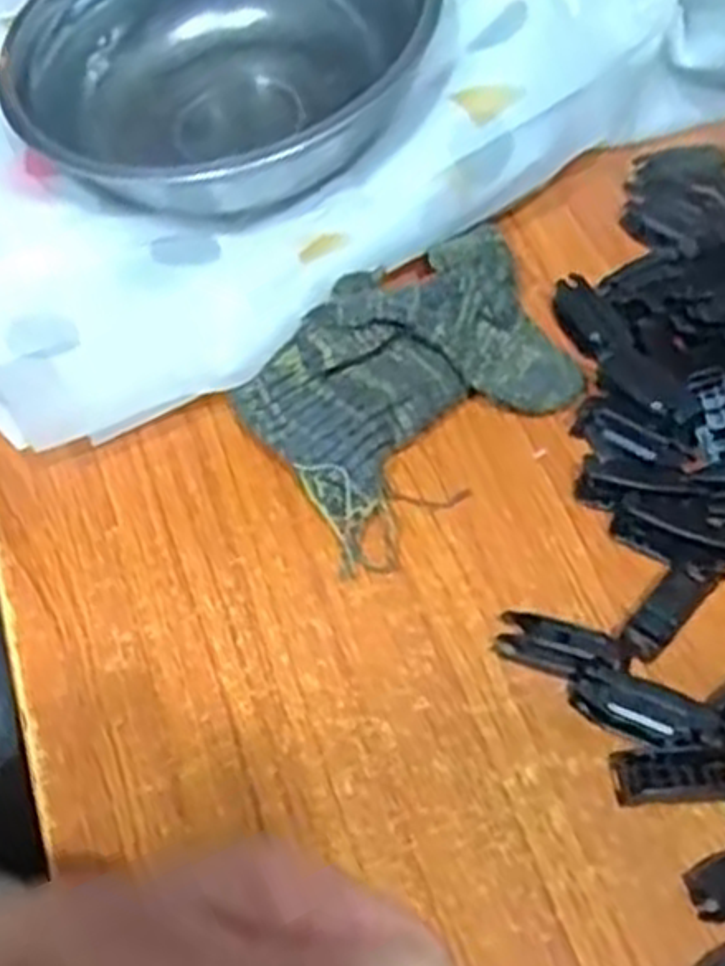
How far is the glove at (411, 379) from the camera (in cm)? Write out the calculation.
Endpoints: (249, 432), (507, 243)
Real size ≈ 13.4 cm
Size in pixels = √((507 - 249)² + (432 - 243)²) = 320 px
Focal length ≈ 1130 px
Depth = focal length × real size / size in pixels = 1130 × 13.4 / 320 = 47.3 cm
